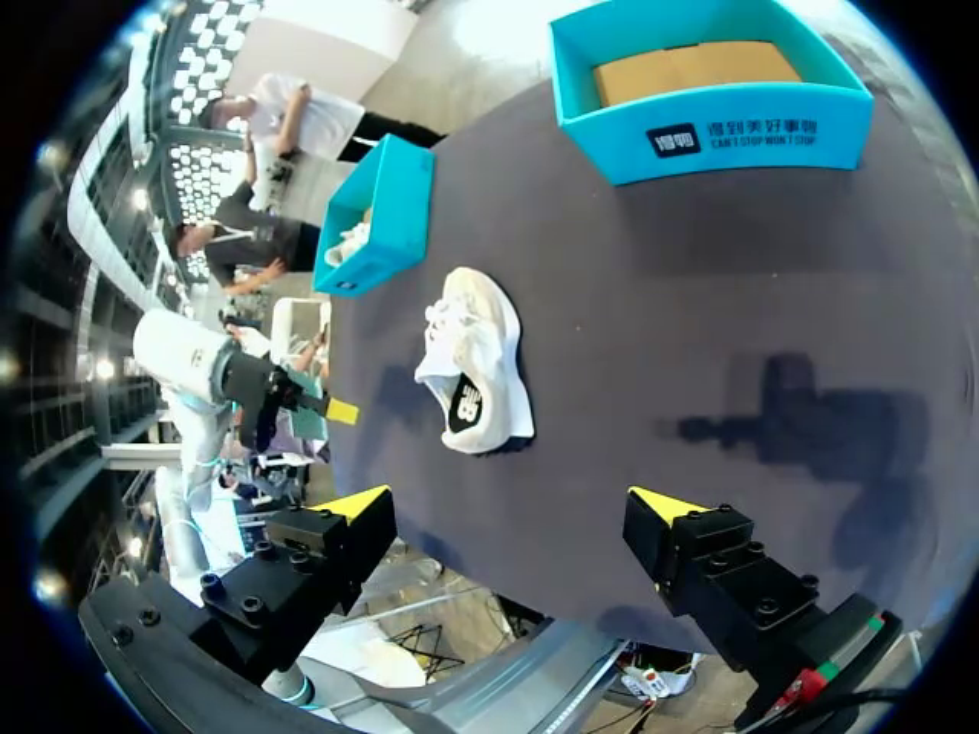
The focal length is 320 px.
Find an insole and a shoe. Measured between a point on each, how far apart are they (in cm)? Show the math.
Insole: pixel (467, 398), depth ≈ 41.5 cm
Shoe: pixel (467, 367), depth ≈ 39.3 cm
Gap across the image ≈ 3.9 cm
Depth gap = 41.5 - 39.3 = 2.2 cm
Total distance = sqrt(gap across the image^2 + depth gap^2) = sqrt(3.9^2 + 2.2^2) = 4.5 cm
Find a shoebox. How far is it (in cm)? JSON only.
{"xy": [386, 191], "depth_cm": 54.0}
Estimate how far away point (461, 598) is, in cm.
172.6
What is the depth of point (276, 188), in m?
5.687
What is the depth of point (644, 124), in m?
0.236
